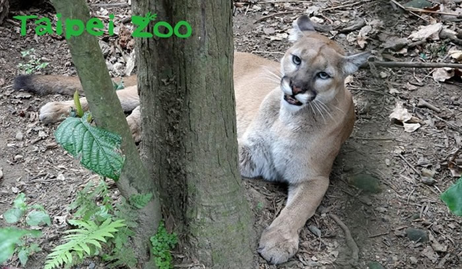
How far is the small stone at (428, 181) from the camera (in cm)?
369.1
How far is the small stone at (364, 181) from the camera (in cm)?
368.2
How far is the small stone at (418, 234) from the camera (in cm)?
327.3
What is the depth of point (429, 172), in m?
3.75
